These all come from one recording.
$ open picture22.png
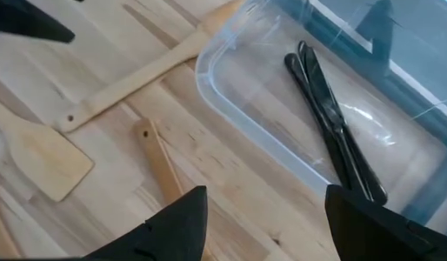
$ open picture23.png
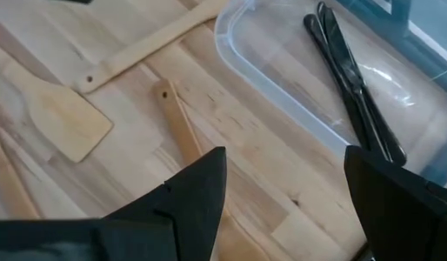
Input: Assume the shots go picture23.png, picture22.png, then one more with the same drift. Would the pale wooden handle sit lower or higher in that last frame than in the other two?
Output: Lower
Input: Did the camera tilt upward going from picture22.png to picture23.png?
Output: No
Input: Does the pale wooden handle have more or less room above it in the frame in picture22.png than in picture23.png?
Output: More
